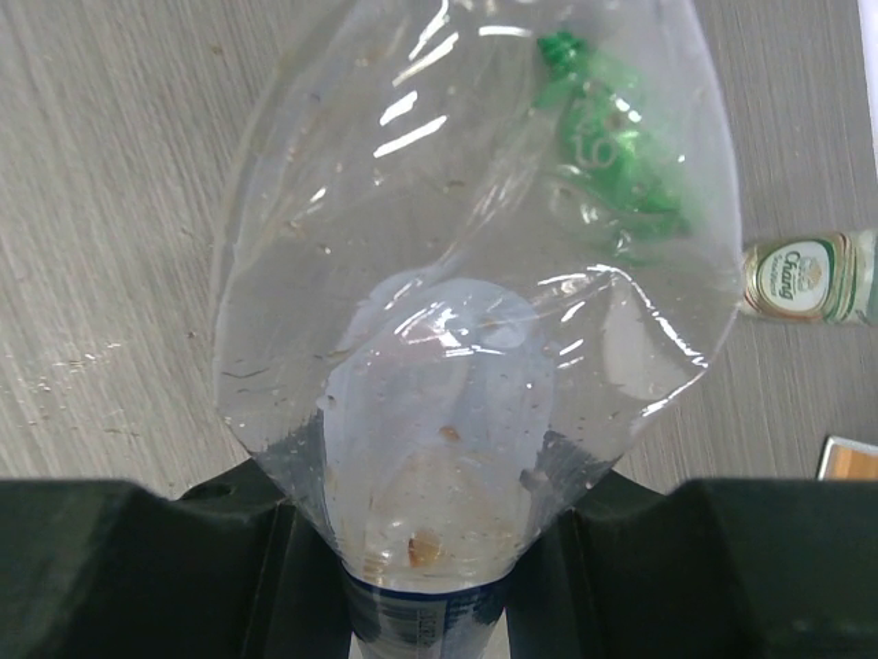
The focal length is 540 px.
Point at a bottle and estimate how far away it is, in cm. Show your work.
Pixel: (810, 278)
Edges: (809, 236), (809, 320)
Apparent size = 320 − 236 = 84 px
Real size ≈ 5.8 cm
Depth = focal length × real size ÷ apparent size = 540 × 5.8 ÷ 84 = 37.3 cm
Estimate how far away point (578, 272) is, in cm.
34.5
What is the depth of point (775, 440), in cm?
45.2
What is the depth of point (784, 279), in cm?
37.1
